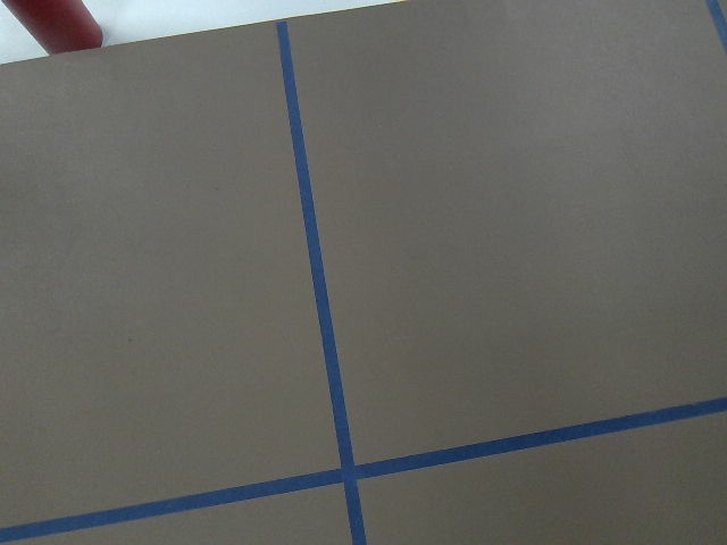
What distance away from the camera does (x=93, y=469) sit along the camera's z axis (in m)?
0.399

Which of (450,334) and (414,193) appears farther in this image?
(414,193)

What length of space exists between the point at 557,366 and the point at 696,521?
0.147m

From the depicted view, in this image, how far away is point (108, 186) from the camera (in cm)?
45.3

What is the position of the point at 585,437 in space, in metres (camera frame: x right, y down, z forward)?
(0.168, 0.123, 0.401)

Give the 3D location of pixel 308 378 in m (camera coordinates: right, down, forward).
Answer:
(-0.044, 0.081, 0.413)

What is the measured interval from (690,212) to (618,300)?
10.1 cm

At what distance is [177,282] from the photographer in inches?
17.04

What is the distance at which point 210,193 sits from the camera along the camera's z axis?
1.479ft

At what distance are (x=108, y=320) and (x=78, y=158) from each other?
149 millimetres

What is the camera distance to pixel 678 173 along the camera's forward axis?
0.450 meters

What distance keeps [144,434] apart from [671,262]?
1.448ft

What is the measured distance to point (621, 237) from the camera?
1.436 ft

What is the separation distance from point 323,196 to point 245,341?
13.6 centimetres

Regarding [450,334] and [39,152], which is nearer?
[450,334]

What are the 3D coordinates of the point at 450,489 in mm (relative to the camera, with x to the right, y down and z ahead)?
(64, 160, 393)

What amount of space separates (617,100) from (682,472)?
0.312m

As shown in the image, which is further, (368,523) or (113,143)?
(113,143)

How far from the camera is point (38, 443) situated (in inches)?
15.90

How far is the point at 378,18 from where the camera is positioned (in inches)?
19.27

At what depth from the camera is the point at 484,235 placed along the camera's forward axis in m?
0.439
